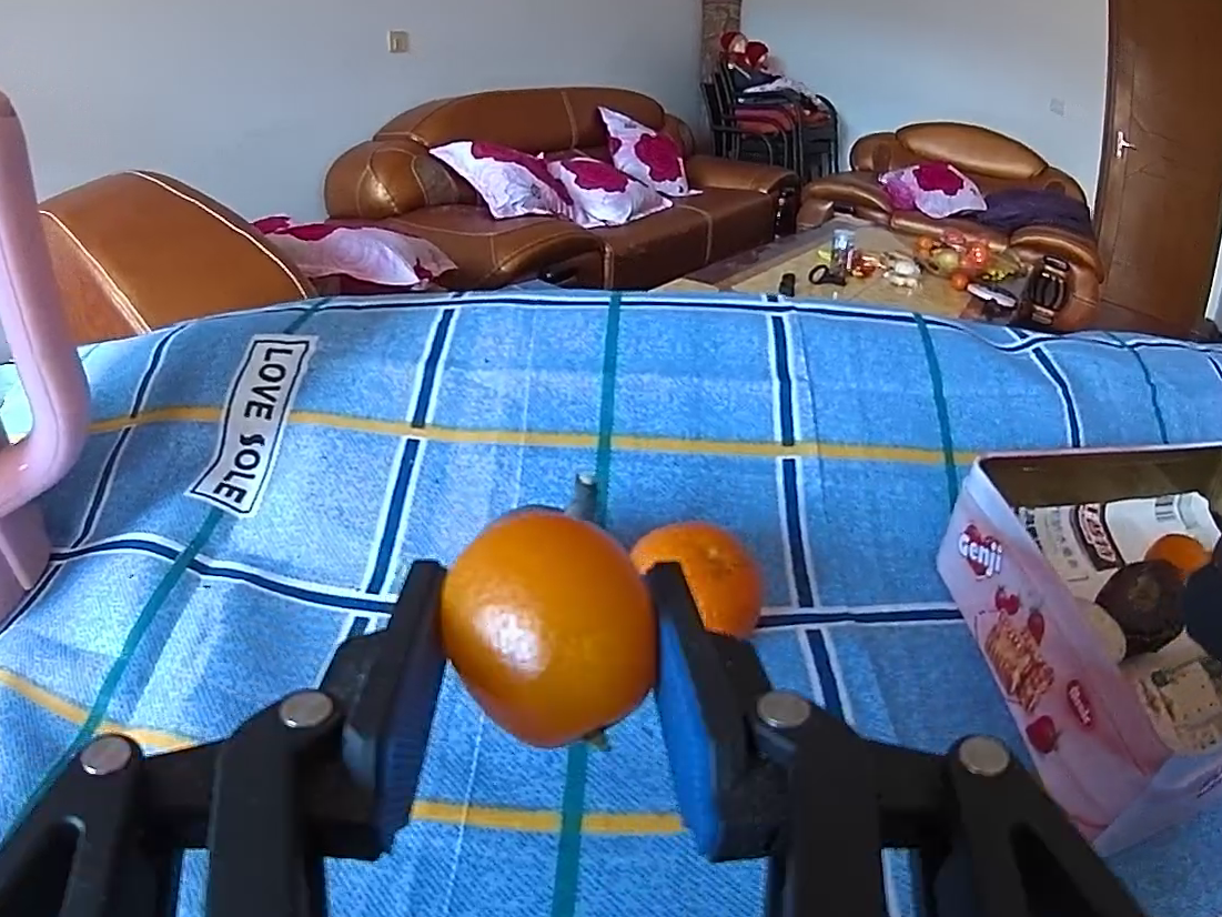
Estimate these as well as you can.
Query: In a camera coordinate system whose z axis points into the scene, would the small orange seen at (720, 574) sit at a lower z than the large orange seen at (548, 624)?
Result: no
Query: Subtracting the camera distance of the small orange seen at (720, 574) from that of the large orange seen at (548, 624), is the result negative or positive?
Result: negative
